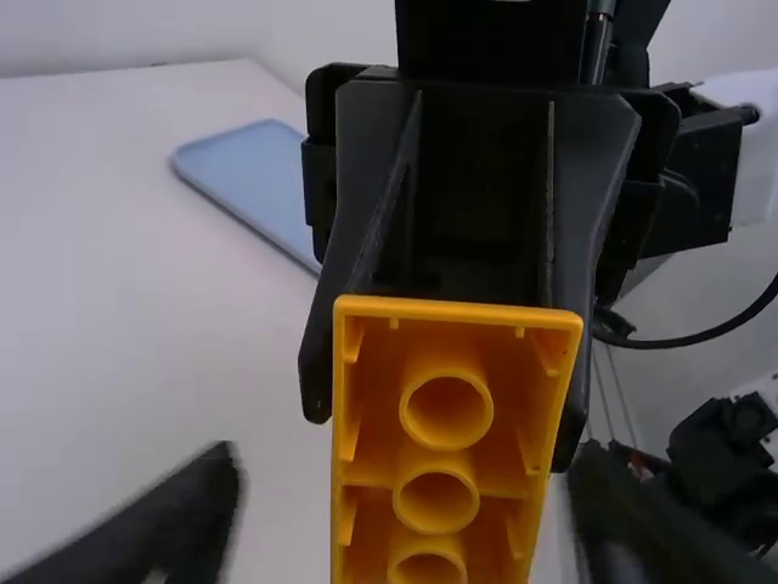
Question: Relative to the gripper's current aim, how far over and up or down is the yellow-orange block seen at [450, 389]?
Answer: right: 0 inches; up: 1 inch

